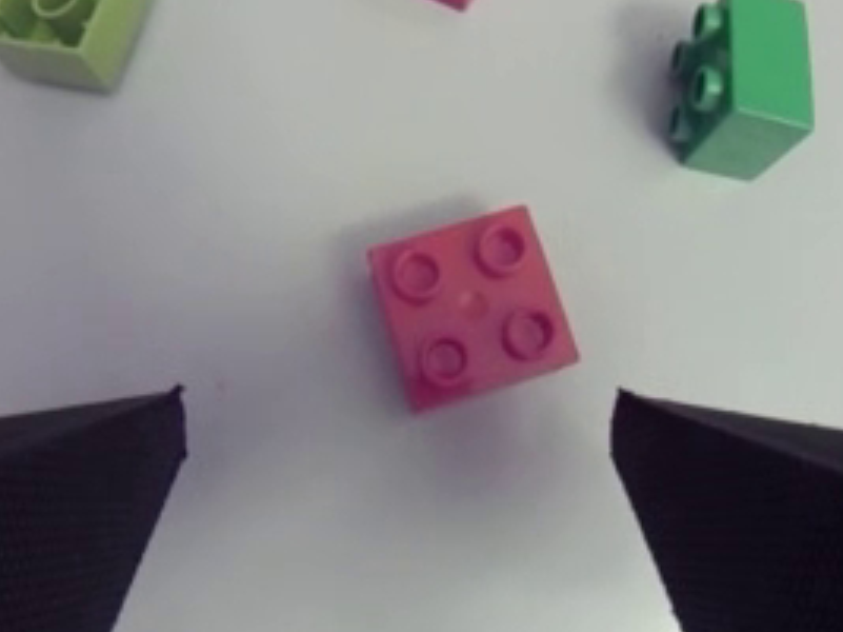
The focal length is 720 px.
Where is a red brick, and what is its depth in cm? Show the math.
Location: (468, 311)
Endpoints: (385, 334), (550, 282)
Apparent size = √((550 - 385)² + (334 - 282)²) = 173 px
Physical size ≈ 3.2 cm
Depth = focal length · physical size / apparent size = 720 · 3.2 / 173 = 13.3 cm
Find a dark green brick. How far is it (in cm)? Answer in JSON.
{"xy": [746, 80], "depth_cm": 12.8}
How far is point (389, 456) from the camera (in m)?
0.139
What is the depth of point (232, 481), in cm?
13.8
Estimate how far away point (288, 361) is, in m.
0.145
